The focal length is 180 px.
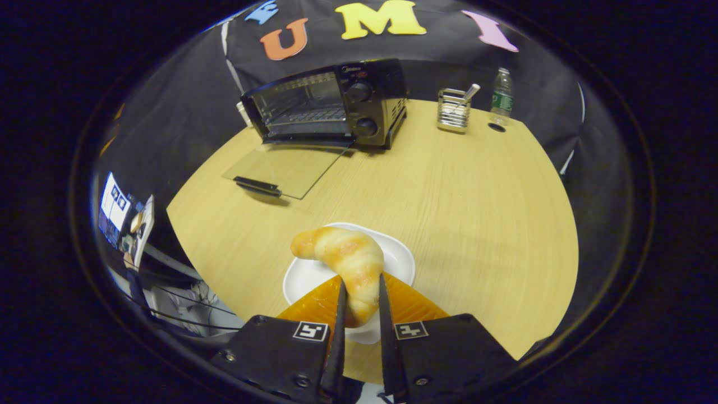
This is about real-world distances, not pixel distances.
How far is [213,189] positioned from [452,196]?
0.577 m

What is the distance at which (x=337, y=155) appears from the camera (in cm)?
35.2

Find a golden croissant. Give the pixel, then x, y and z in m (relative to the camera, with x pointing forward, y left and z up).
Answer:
[342, 261], at (0.137, 0.014, -0.049)

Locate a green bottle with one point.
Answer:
[501,95]

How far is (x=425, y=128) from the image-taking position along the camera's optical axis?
36.9 centimetres

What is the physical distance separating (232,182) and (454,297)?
0.526 m

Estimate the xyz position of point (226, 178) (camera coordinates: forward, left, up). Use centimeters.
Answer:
(39.9, 37.9, 9.1)

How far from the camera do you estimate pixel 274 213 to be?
0.934 feet

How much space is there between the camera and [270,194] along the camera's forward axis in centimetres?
27.2

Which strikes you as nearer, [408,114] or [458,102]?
[458,102]

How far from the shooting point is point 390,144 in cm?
32.5

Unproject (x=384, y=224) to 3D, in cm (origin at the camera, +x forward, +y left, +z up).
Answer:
(23.4, -3.3, -2.6)

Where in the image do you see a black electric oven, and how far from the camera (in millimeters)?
[325,103], 471 millimeters

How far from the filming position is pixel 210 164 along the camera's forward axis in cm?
51.4

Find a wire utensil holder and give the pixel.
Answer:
[453,110]

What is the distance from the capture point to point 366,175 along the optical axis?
300mm

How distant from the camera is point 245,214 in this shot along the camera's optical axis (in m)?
0.296

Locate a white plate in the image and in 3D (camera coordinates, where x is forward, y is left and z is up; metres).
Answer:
(401,261), at (0.194, -0.048, -0.071)

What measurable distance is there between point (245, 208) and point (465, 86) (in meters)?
0.830

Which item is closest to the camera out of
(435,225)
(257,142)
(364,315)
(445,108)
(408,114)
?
(364,315)

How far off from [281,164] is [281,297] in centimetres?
31.4

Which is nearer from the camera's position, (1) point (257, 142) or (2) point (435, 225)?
(2) point (435, 225)
